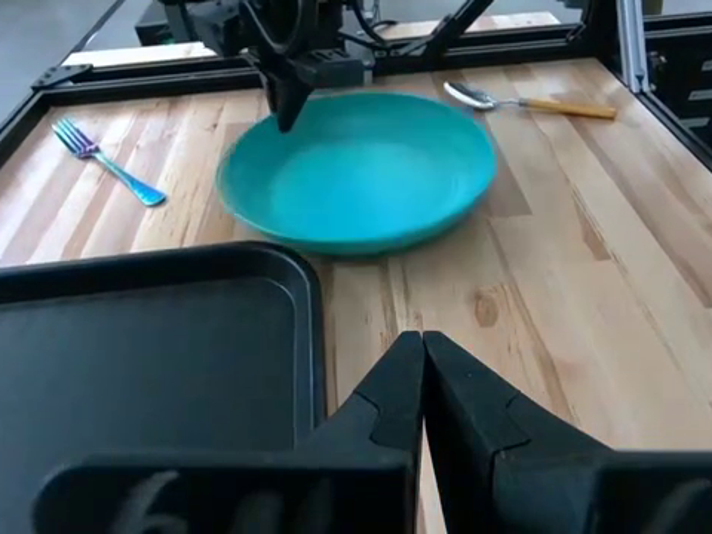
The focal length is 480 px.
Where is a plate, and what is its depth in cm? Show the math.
Pixel: (350, 186)
Opposite edges: (218, 174), (494, 174)
Span in pixels = 494 - 218 = 276 px
True span ~ 24.5 cm
Distance from the camera = focal length * true span / span in pixels = 480 * 24.5 / 276 = 42.6 cm
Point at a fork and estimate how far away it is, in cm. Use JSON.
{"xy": [83, 147], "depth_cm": 54.4}
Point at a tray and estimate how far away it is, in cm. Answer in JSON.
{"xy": [143, 350], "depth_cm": 34.2}
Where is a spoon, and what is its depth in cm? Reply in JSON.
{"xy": [465, 95], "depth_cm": 56.7}
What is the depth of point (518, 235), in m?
0.410
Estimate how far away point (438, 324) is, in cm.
34.9
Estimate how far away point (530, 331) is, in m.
0.339
